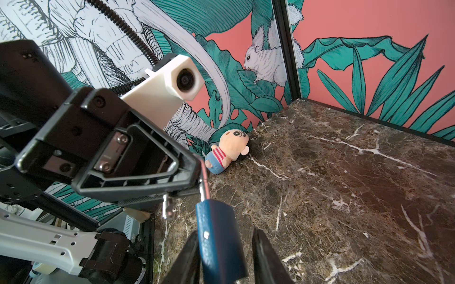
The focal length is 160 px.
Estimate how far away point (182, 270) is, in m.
0.062
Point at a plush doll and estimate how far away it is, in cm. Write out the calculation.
Pixel: (234, 139)
Endpoints: (219, 140), (233, 160)
Span in pixels = sqrt((233 - 219)**2 + (160 - 140)**2) = 24 px
True span ~ 7.9 cm
Distance from the camera = focal length * true span / span in pixels = 160 * 7.9 / 24 = 52.7 cm
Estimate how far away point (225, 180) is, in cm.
52.8
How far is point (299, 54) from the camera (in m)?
0.603
